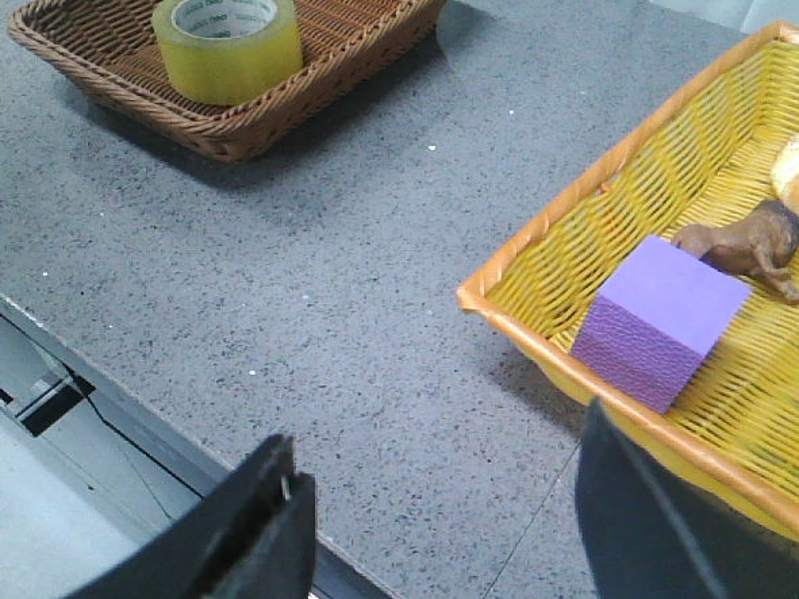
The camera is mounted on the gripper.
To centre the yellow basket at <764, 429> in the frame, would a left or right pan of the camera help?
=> Right.
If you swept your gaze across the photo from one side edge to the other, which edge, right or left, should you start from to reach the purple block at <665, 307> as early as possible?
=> Right.
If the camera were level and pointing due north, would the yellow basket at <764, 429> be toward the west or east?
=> East.
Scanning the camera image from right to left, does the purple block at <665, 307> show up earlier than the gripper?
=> Yes.
